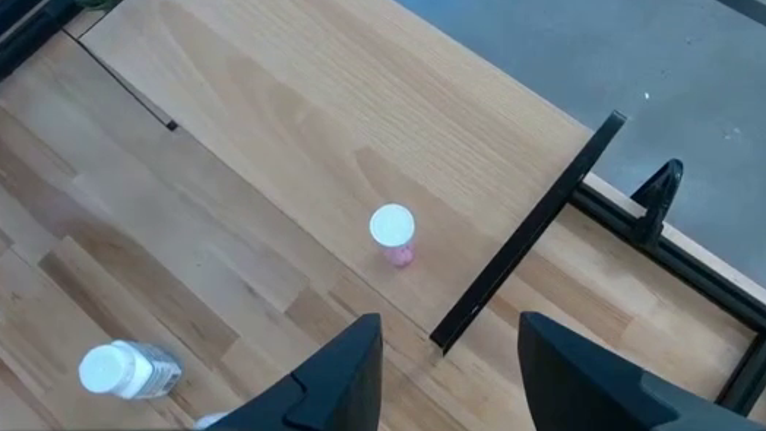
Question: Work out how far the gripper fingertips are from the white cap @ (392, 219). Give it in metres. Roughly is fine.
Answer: roughly 0.18m

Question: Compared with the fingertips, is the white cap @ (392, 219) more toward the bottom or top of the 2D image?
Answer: top

